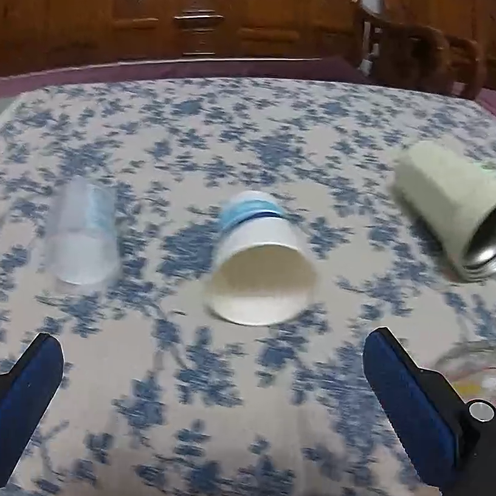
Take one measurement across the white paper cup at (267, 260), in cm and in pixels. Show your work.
Actual size ≈ 6.4 cm
Endpoints: (213, 251), (314, 269)
Size in pixels = √((314 − 213)² + (269 − 251)²) = 103 px
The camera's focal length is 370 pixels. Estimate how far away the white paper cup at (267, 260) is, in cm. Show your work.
Depth = focal length × actual size ÷ size in pixels = 370 × 6.4 ÷ 103 = 23.0 cm
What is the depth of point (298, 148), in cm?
44.7
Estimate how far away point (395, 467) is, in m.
0.166
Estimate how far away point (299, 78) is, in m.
1.027
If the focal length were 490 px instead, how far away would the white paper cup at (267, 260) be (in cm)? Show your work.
Depth = focal length × actual size ÷ size in pixels = 490 × 6.4 ÷ 103 = 30.4 cm
